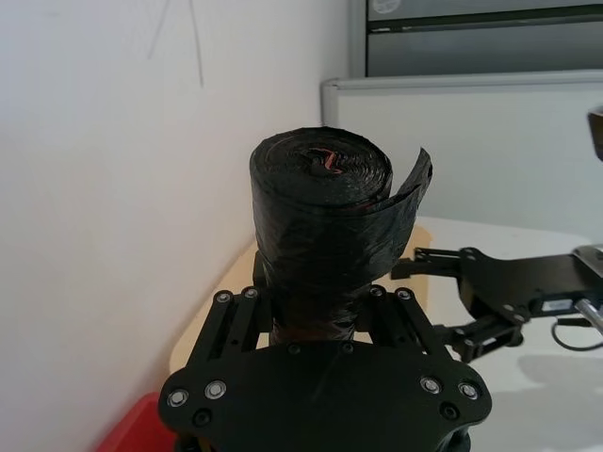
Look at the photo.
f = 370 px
Which is farther out, the surface at (159,15) or the surface at (428,326)? Format: JSON Answer: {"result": "surface at (159,15)"}
Estimate the camera's range to the surface at (467,53). (Unit: inches) Format: JSON Answer: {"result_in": 37.7}
Looking at this photo, what's the depth of the surface at (432,307) in inches? Format: JSON Answer: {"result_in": 21.9}
Tell me if the surface at (65,61) is farther away than the surface at (506,411). Format: JSON Answer: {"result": false}
How far does the camera sit from the surface at (326,260) in inches? Format: JSON Answer: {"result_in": 4.8}
